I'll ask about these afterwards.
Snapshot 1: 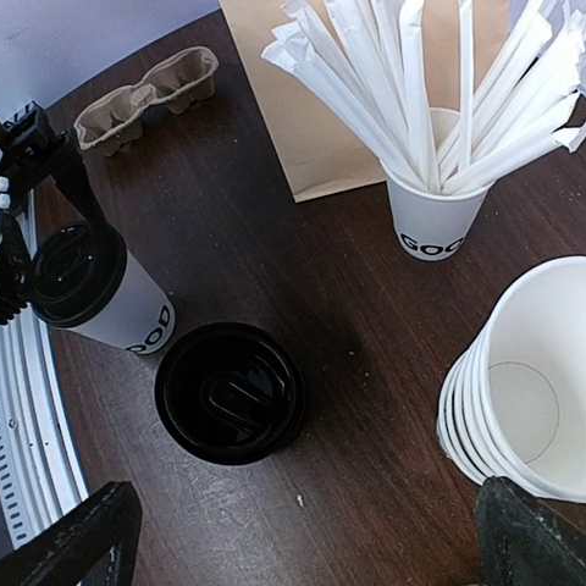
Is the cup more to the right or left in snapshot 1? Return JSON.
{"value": "left"}
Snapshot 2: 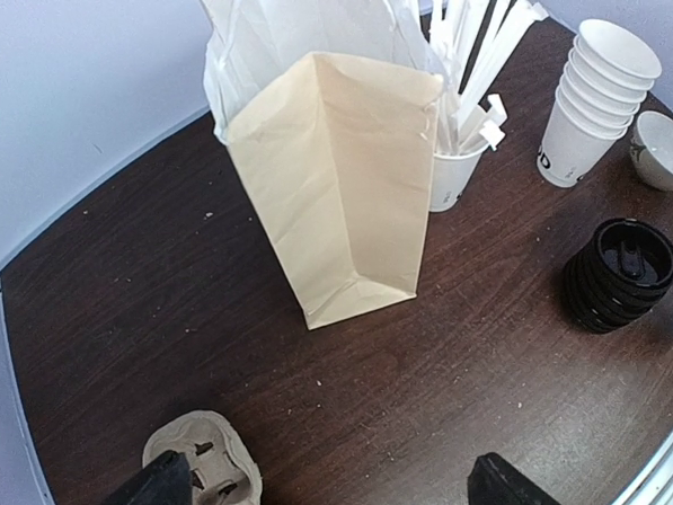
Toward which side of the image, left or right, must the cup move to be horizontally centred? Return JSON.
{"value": "left"}
